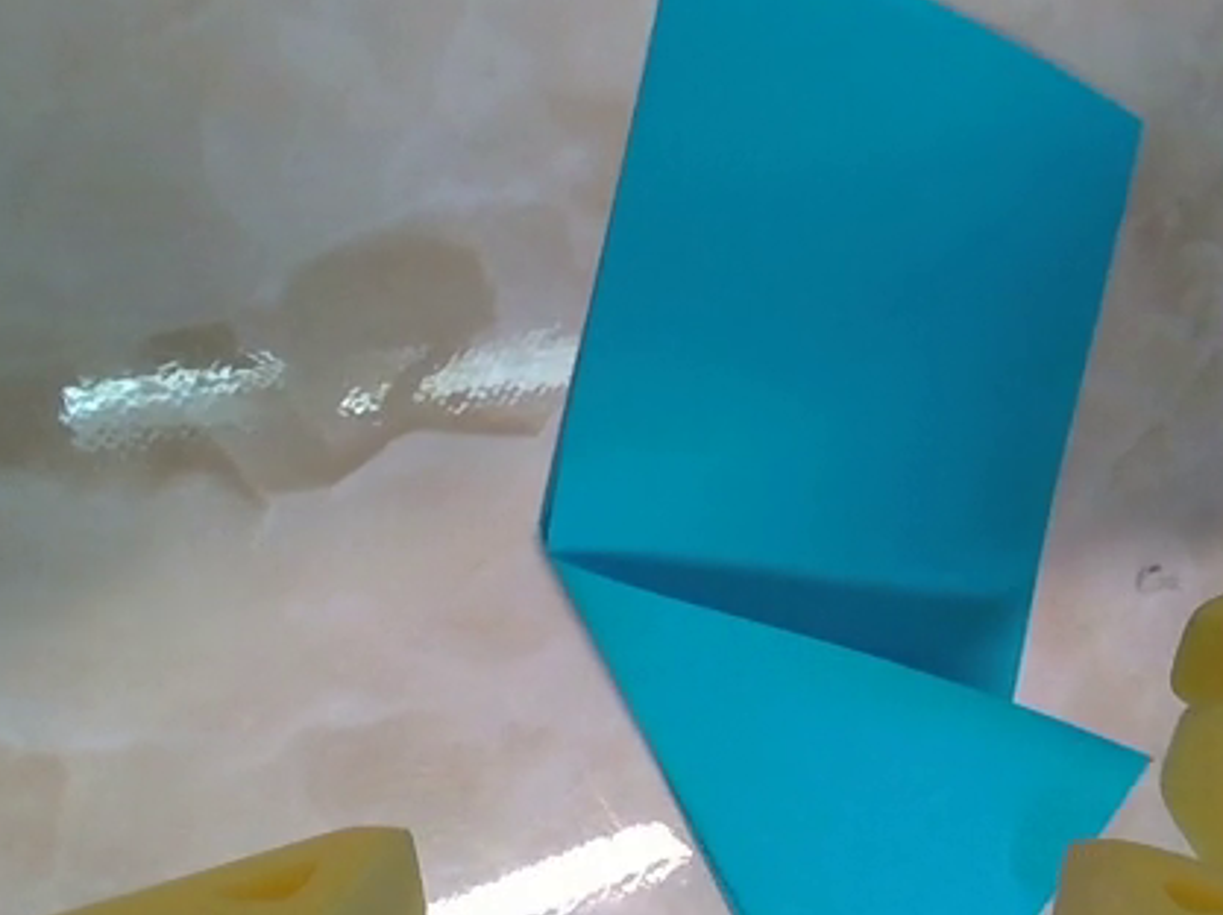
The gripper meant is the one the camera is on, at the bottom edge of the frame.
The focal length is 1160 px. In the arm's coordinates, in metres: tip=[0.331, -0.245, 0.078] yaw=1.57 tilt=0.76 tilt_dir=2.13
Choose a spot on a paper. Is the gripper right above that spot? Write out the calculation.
Paper: pixel (863, 221)
Spot straight below the gripper: (426, 712)
Offset right in the image ≈ 0.070 m
Offset up in the image ≈ 0.065 m
Image right, in the arm's axes = (cos(yaw), sin(yaw)) = (cos(1.57), sin(1.57)) = (0.001, 1.000)
Image up, in the arm's axes = (-sin(yaw), cos(yaw)) = (-1.000, 0.001)
Move = offset right × image right + offset up × image up = 0.070 × (0.001, 1.000) + 0.065 × (-1.000, 0.001) = (-0.065, 0.070) m
Goal = tip + move = (0.331, -0.245) + (-0.065, 0.070) = (0.266, -0.175) m
Length of the move = √((-0.065)² + 0.070²) = 0.096 m
Lined up (within 0.02 m)? 0.096 ≥ 0.02, so no
